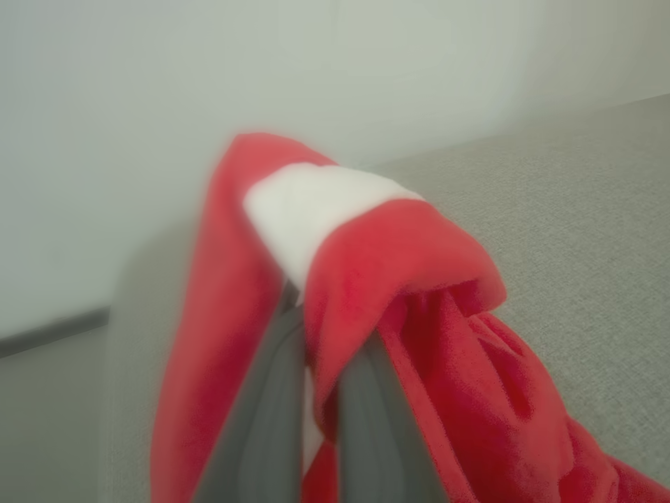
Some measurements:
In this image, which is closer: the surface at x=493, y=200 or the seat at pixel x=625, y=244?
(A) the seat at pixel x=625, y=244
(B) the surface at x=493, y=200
(A)
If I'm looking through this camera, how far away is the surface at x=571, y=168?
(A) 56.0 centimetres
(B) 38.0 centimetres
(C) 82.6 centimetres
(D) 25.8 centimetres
(B)
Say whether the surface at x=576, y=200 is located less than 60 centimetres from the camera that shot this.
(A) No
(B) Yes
(B)
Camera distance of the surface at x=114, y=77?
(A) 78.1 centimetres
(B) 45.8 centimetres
(B)
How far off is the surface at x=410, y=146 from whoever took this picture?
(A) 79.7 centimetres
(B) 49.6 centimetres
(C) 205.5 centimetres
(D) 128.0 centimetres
(A)
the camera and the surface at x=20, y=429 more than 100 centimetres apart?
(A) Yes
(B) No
(B)
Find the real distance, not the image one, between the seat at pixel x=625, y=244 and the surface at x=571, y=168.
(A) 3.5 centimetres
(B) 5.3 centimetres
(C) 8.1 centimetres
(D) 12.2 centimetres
(D)
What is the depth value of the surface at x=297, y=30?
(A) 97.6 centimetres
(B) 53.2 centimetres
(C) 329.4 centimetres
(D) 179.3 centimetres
(B)
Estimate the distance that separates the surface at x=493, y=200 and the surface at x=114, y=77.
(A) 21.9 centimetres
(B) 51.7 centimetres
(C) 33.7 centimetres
(B)
